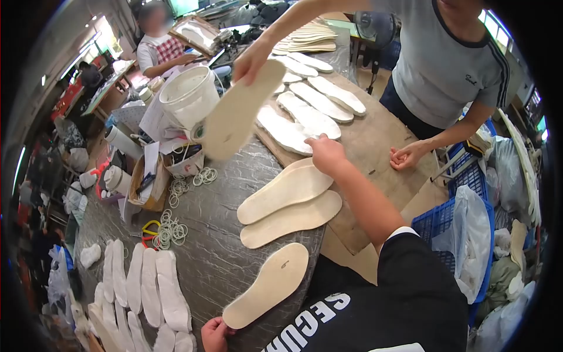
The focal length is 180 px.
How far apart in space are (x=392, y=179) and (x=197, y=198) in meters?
0.597

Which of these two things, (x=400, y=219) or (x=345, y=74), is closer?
(x=400, y=219)

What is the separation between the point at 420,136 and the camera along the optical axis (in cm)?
47.7

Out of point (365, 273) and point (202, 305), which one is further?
point (365, 273)

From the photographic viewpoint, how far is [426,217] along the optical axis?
2.962 ft

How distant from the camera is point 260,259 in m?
0.433

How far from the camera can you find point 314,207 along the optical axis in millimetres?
447

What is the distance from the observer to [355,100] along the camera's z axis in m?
0.545

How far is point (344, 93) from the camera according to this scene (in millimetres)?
575

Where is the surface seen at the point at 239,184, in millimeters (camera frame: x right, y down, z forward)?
(-109, -10, 530)

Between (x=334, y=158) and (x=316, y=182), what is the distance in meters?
0.103

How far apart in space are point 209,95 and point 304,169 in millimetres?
409

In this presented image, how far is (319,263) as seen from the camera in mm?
504

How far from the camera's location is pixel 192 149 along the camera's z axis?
1.777 ft

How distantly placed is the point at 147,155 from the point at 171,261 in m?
0.372

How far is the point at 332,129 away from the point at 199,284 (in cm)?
60.3

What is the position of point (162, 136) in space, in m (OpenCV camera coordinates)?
(-0.424, -0.191, 0.557)

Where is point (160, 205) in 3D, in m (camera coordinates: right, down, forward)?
(-0.389, 0.060, 0.519)

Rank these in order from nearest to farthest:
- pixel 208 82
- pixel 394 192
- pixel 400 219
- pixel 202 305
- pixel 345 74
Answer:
pixel 400 219 → pixel 202 305 → pixel 394 192 → pixel 208 82 → pixel 345 74

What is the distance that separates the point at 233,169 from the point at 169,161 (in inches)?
9.64

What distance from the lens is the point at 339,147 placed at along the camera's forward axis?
39.0 cm

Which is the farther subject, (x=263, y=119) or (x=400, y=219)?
(x=263, y=119)

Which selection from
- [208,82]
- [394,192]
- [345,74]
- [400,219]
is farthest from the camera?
[345,74]
